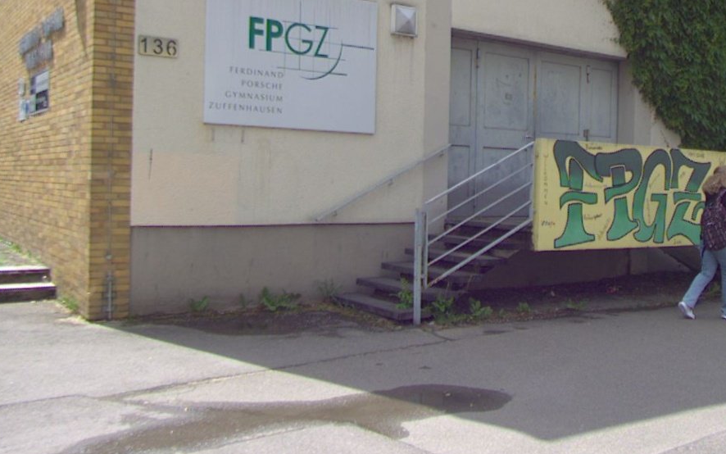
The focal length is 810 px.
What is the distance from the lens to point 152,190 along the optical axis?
8008mm

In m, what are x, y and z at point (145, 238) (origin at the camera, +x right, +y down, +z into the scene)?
(-2.08, 0.10, 8.03)

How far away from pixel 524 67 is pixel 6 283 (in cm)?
673

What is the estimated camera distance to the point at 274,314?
326 inches

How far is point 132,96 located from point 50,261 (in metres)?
2.57

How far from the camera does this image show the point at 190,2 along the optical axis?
808 cm

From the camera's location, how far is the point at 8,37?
39.4 feet

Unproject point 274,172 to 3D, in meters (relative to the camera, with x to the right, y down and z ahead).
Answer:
(-0.92, -0.56, 8.65)

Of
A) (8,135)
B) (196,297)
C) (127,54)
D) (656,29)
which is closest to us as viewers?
(127,54)

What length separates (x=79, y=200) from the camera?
820cm

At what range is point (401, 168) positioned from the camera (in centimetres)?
949

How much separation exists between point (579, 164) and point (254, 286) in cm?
371

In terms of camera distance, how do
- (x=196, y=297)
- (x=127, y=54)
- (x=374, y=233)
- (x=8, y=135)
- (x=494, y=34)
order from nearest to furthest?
(x=127, y=54), (x=196, y=297), (x=374, y=233), (x=494, y=34), (x=8, y=135)

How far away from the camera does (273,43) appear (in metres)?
8.49

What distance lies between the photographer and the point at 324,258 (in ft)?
29.7

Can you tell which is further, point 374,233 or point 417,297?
point 374,233

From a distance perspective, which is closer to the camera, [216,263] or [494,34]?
[216,263]

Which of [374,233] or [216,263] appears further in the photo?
[374,233]

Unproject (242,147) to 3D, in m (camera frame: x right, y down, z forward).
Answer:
(-1.23, -0.78, 8.44)

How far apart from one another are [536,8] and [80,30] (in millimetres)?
5604

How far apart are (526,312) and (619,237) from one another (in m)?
1.58

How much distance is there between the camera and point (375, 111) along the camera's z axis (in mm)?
9236

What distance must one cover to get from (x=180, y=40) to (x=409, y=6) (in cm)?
276
